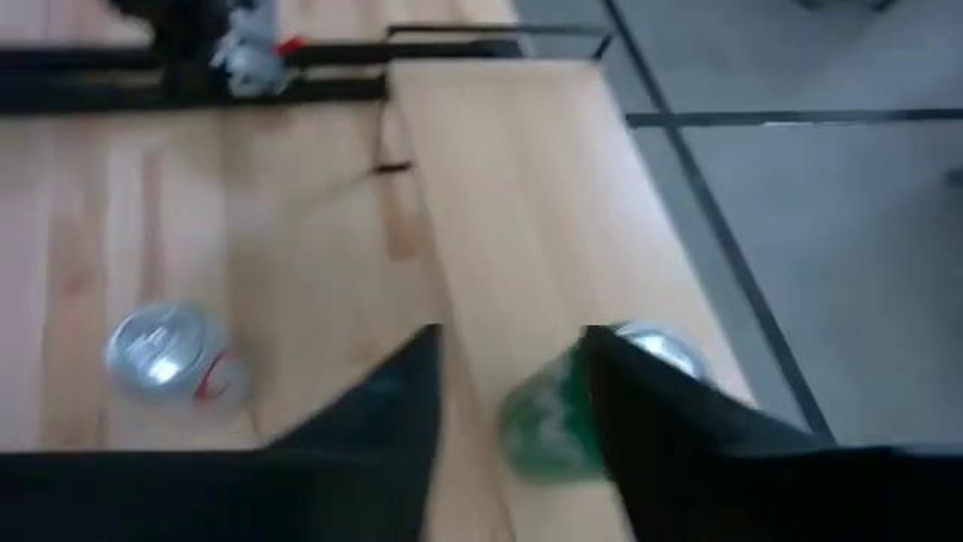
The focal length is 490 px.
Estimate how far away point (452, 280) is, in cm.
32.7
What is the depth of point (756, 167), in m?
1.920
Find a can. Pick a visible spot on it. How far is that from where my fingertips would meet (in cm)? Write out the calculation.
Where the fingertips would meet: at (525, 348), depth ≈ 10.9 cm
Can: at (175, 368), depth ≈ 28.7 cm
Forward = object depth − fingertip depth = 28.7 − 10.9 = 17.8 cm
Right of the fingertips ≈ -19.0 cm
Down from the fingertips ≈ 4.2 cm
Total distance = √(forward² + right² + down²) = √(17.8² + (-19.0)² + 4.2²) = 26.4 cm
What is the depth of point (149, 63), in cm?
49.3
